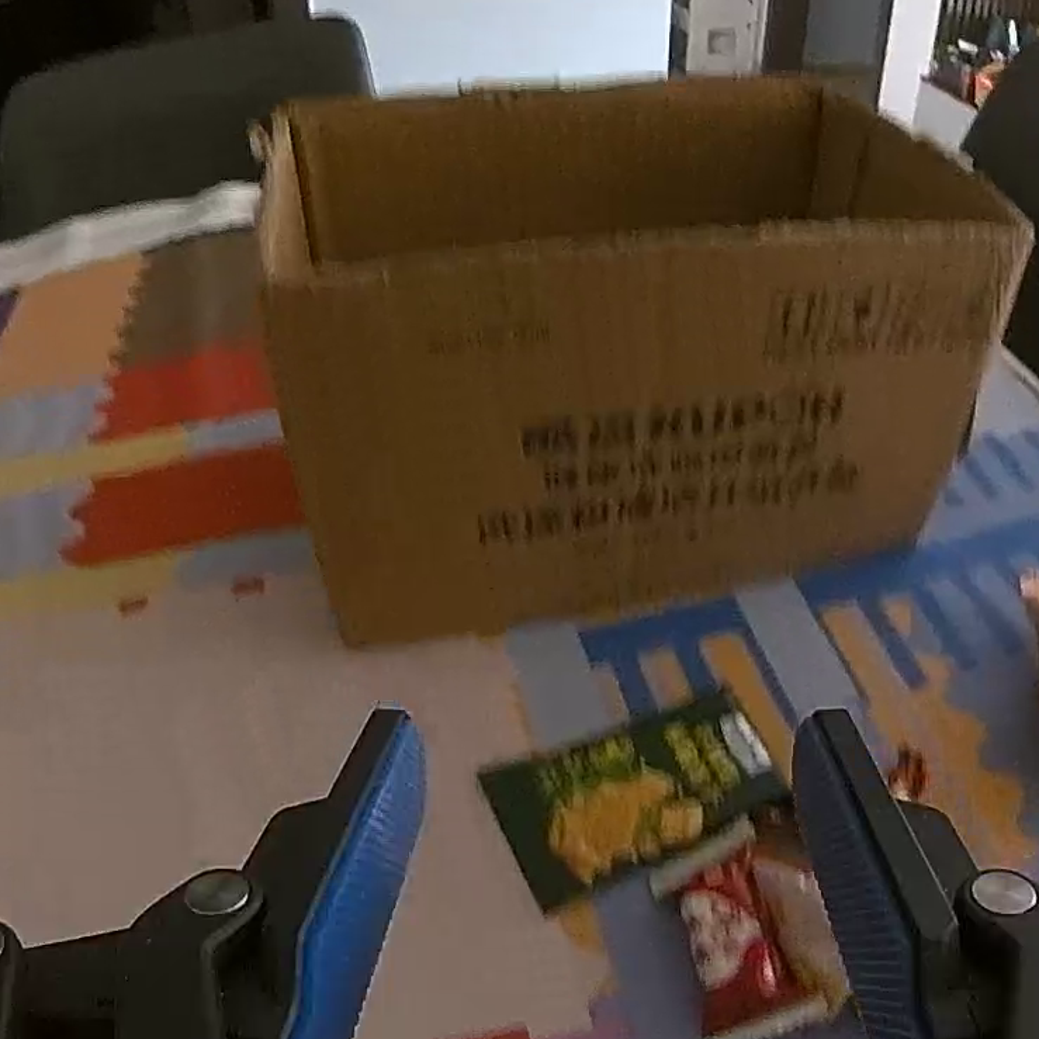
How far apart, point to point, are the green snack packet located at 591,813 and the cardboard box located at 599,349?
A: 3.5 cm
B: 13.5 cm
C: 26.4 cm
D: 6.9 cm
B: 13.5 cm
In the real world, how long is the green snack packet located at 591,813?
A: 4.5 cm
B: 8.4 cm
B: 8.4 cm
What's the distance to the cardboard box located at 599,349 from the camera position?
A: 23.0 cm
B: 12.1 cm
A: 23.0 cm
